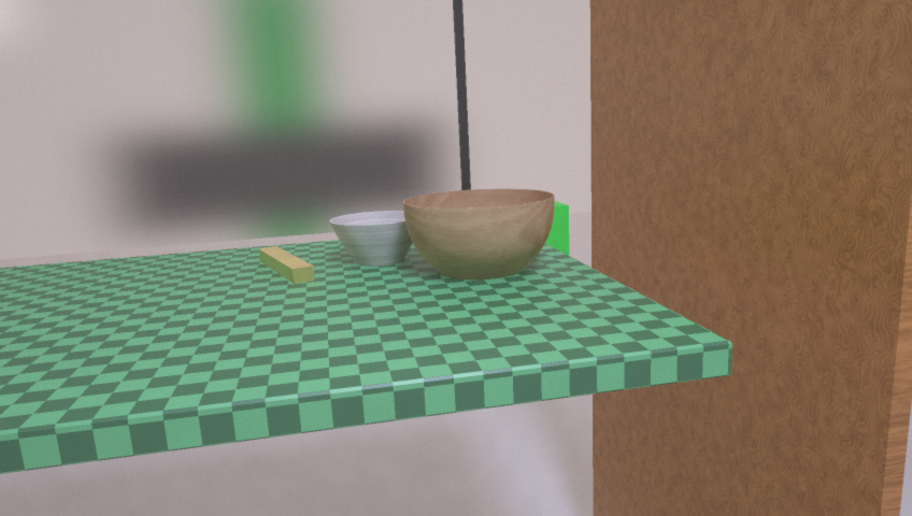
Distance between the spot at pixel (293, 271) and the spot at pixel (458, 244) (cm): 21
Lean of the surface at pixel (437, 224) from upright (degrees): 5
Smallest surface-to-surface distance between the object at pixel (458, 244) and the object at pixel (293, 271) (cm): 12
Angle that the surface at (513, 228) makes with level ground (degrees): 81
